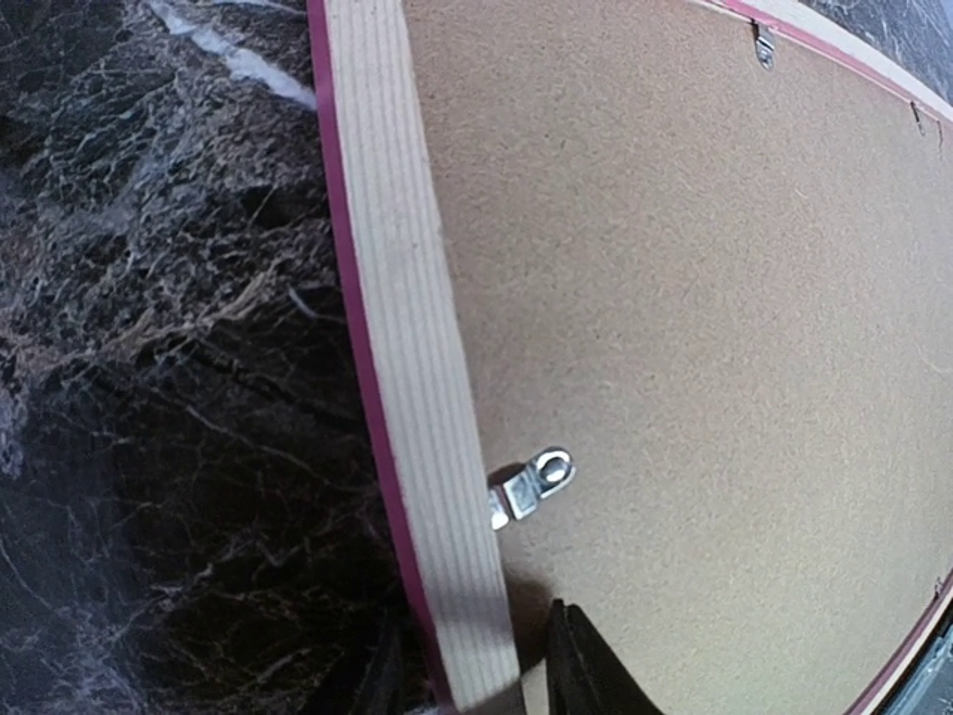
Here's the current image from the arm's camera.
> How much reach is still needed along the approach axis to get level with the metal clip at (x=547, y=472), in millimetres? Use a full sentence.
Along the gripper's pointing direction, the metal clip at (x=547, y=472) lies ahead of the fingertips by 17 millimetres.
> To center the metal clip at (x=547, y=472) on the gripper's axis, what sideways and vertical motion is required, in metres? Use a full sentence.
The alignment correction needed for the metal clip at (x=547, y=472) in the gripper's own frame is 0.014 metres right and 0.027 metres up.
